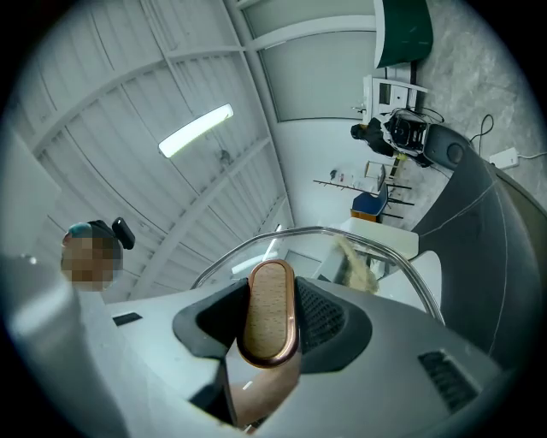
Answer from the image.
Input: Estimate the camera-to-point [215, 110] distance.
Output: Approximately 1.34 m.
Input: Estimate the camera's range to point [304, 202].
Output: The camera is 4.13 m from point [304, 202].
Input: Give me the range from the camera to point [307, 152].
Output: Around 2.80 m.
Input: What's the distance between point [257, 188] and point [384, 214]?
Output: About 2.64 m apart.
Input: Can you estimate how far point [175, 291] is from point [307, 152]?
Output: 3.86 m or so.
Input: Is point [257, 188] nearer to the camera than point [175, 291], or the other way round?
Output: Point [175, 291] is closer to the camera.
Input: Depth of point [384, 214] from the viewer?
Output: Estimated at 1.61 m.
